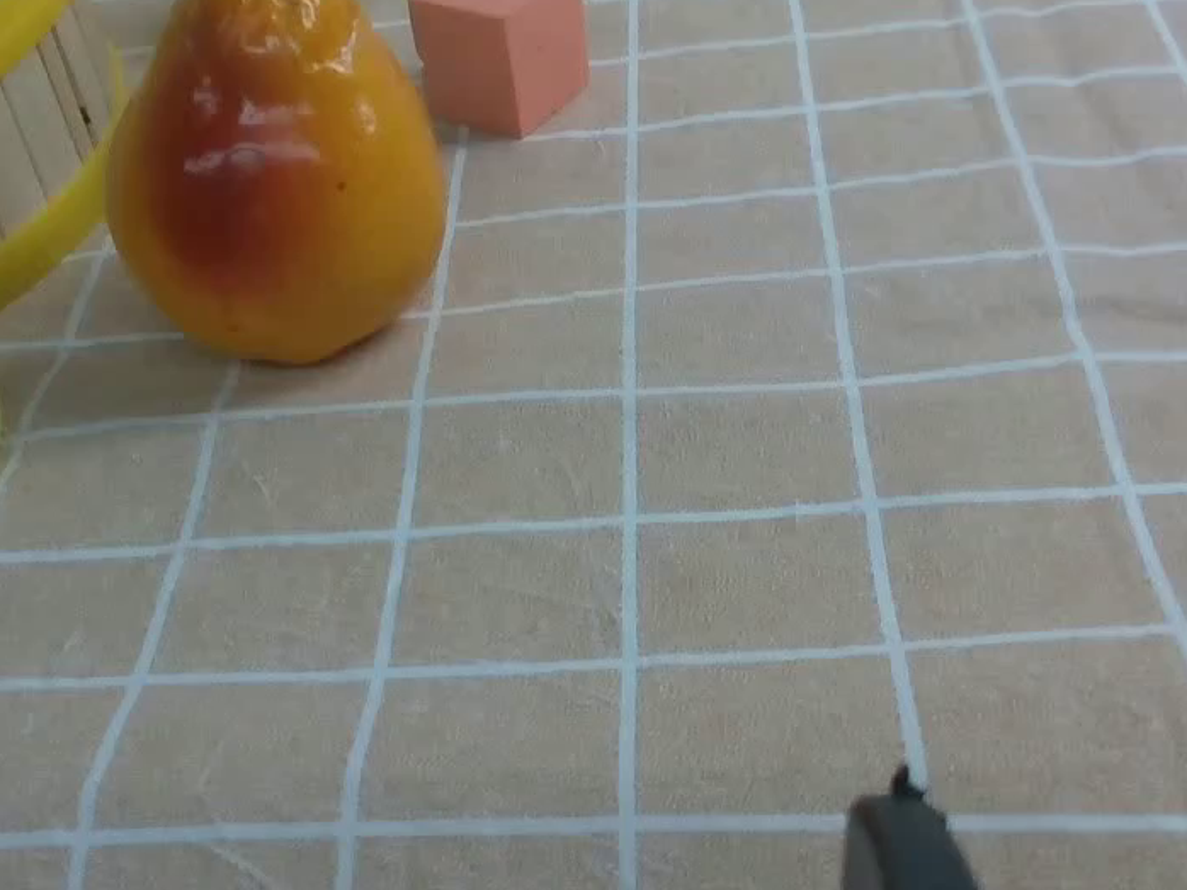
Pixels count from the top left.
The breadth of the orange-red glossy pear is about 3.0 in.
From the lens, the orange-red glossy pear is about 13.0 in away.
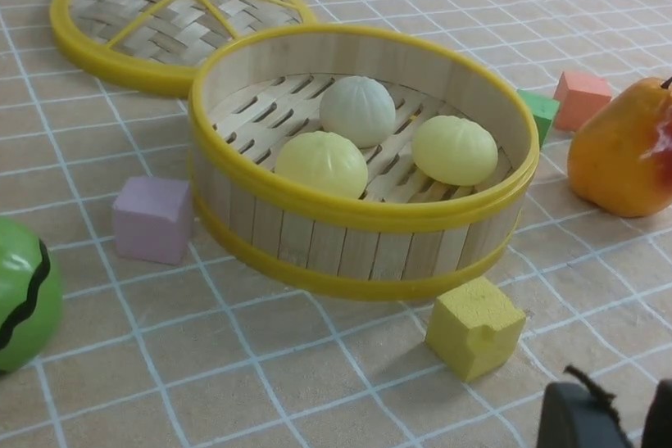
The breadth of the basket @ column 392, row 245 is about 7.8 in.
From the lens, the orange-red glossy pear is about 19.1 in away.
